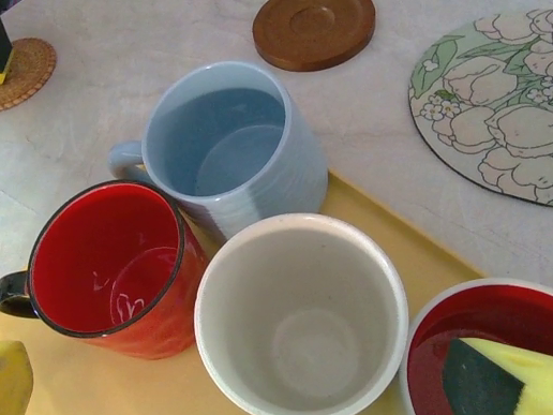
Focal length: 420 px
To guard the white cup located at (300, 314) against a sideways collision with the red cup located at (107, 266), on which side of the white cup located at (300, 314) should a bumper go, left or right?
Left
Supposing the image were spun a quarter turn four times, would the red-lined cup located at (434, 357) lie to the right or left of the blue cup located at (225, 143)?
Right
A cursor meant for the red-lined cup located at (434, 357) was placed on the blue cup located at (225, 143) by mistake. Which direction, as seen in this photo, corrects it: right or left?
Right
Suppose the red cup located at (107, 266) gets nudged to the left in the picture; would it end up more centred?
No
